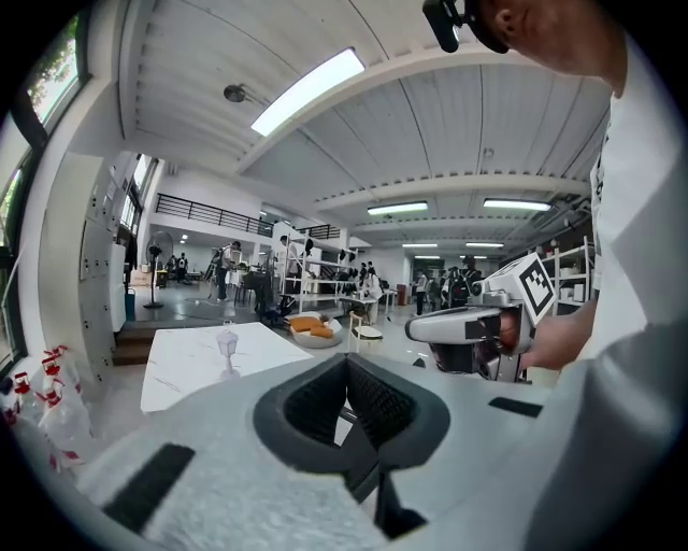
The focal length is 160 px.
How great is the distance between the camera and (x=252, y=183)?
2614mm

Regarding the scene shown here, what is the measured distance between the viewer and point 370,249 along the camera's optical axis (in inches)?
197.31

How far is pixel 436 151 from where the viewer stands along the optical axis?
1673mm

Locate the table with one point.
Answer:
(195, 361)

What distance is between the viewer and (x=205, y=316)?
224.5 centimetres

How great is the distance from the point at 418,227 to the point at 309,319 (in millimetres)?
3774

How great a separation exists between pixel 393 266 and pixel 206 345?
478.2 cm

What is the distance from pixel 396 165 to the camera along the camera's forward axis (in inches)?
84.61

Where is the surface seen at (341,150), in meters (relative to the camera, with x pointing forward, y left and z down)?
(1.949, 0.013, -1.747)

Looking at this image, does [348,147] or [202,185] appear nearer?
[348,147]

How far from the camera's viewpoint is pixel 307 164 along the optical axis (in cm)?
230.4

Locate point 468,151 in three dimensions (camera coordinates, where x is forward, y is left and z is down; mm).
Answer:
(1496, -1647, -1621)

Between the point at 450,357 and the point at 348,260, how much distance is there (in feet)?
13.793

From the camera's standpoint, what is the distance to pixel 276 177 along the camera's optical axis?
8.727ft

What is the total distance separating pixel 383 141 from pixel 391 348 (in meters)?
3.172

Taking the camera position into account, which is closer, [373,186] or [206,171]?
[206,171]

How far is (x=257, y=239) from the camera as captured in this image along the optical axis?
19.647ft

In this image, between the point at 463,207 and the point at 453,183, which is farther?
the point at 463,207
